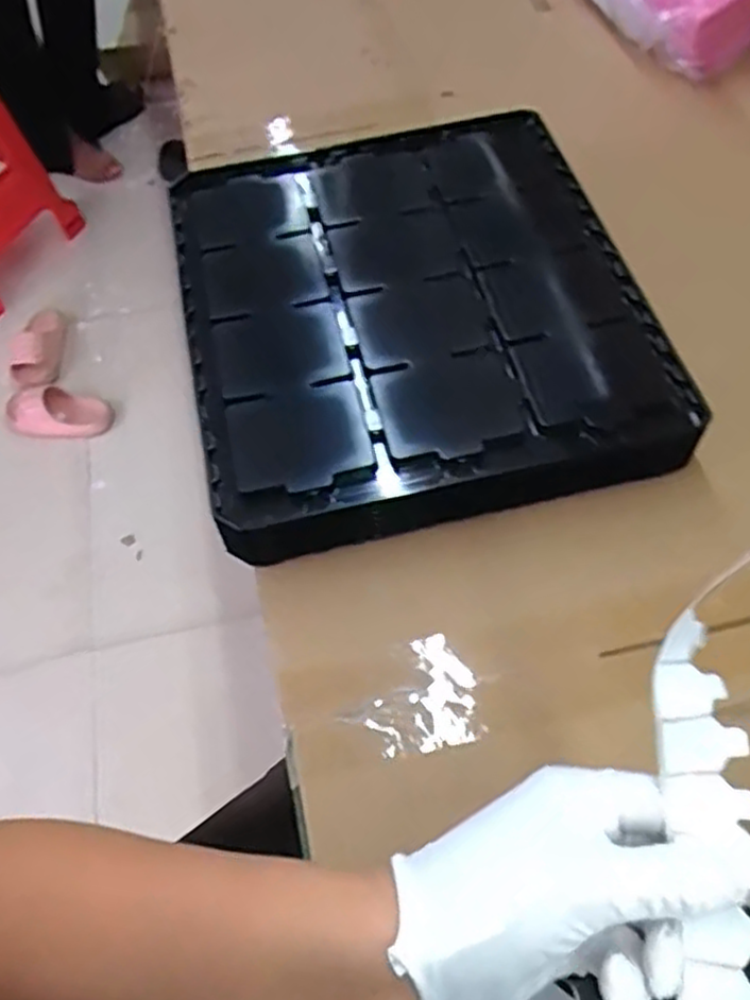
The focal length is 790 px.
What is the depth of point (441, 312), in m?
0.615
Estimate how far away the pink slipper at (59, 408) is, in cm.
158.6
